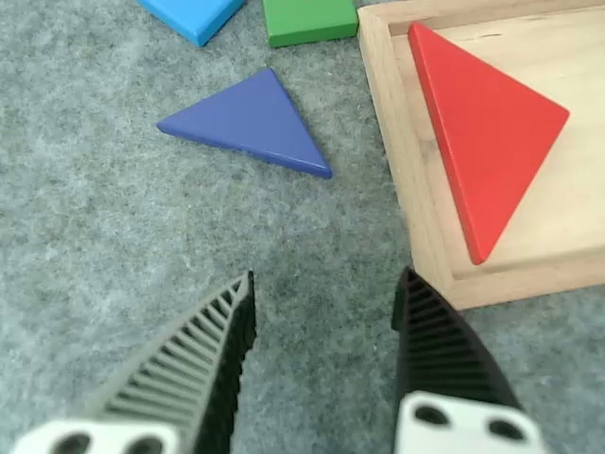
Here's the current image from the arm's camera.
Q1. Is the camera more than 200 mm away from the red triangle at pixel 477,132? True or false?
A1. false

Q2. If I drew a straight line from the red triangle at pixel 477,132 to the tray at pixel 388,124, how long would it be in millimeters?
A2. 28 mm

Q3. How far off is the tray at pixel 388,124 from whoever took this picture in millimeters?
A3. 127 mm

